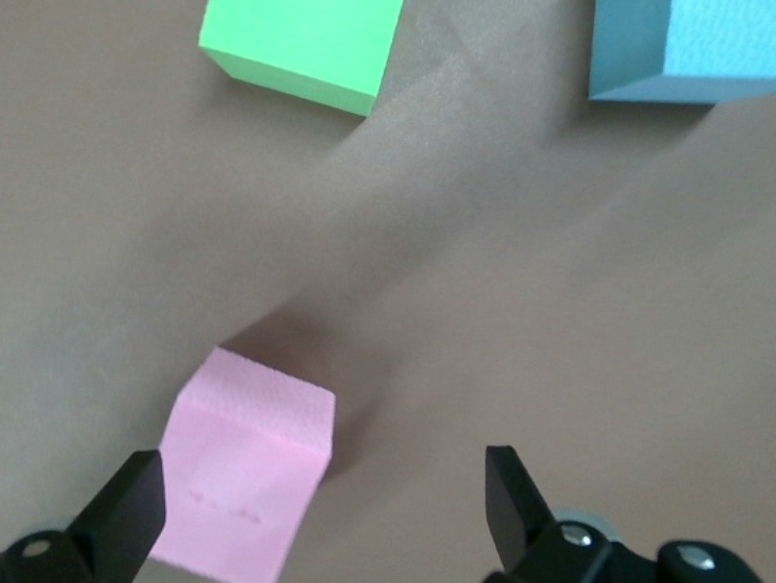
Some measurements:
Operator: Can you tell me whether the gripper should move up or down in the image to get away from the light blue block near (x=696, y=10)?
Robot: down
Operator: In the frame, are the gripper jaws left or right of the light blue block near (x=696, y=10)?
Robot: left
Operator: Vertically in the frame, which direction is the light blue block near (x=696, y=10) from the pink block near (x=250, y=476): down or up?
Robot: up
